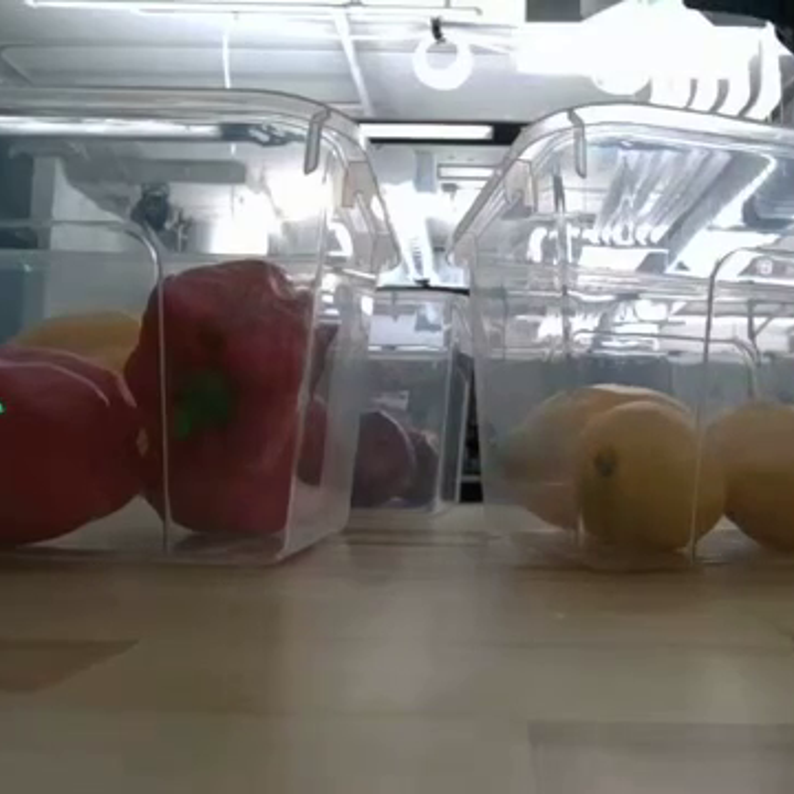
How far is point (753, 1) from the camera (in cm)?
48.2
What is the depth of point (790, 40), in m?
0.518
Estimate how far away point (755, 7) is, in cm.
48.5
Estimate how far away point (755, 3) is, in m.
0.483
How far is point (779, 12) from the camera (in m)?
0.484
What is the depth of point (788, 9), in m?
0.482
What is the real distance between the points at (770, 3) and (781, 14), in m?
0.011
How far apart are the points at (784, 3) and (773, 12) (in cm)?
0.8
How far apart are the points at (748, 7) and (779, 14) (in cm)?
2.1
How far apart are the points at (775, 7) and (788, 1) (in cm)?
0.8
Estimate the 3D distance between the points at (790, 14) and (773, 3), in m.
0.015
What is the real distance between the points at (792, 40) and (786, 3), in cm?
4.5
